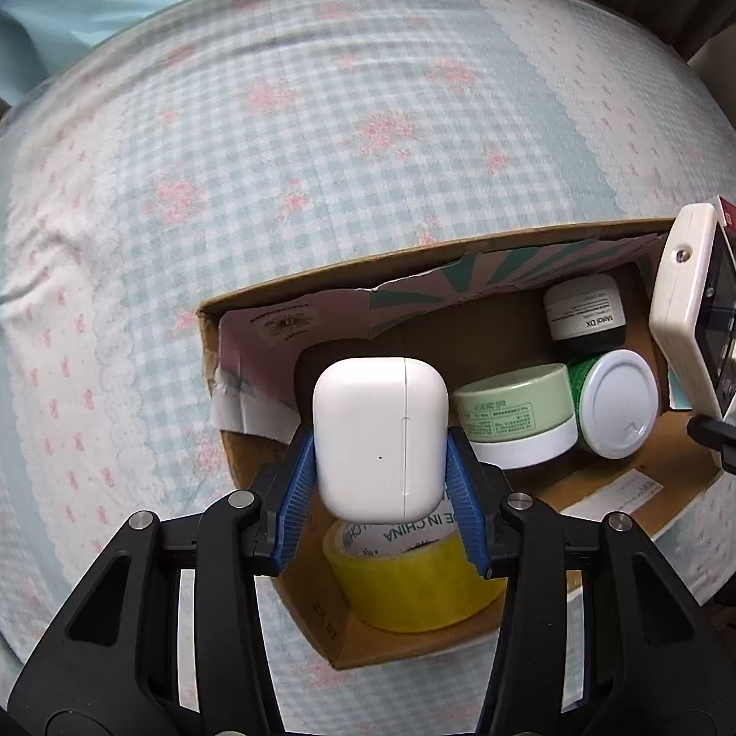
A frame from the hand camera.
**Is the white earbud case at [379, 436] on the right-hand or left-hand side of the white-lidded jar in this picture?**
left

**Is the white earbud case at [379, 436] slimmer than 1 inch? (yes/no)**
no

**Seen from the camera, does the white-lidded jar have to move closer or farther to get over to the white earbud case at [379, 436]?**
closer

